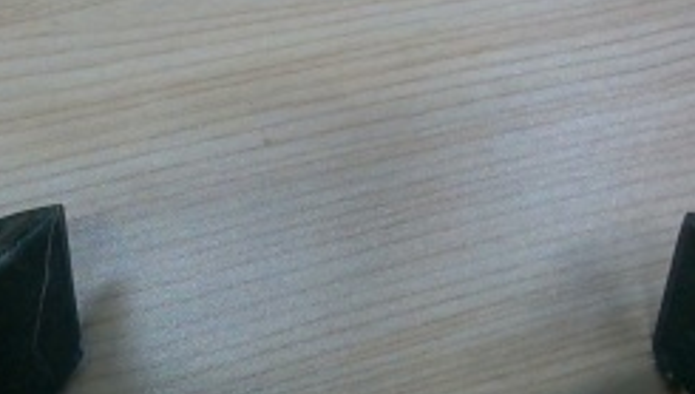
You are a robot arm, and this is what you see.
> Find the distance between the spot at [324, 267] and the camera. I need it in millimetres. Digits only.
102
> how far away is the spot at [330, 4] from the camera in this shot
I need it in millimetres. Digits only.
128
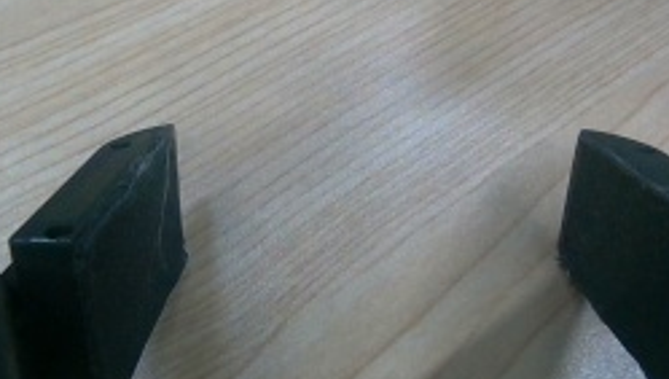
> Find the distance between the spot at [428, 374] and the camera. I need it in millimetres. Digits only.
96
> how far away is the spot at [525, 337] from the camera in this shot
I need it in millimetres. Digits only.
99
